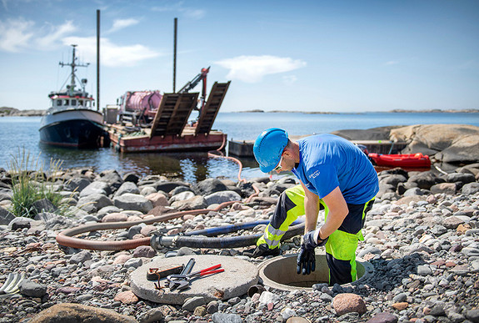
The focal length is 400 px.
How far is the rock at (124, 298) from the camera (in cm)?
323.2
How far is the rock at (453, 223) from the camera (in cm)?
454.5
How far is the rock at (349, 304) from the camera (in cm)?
277.5
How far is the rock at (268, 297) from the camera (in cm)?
306.8
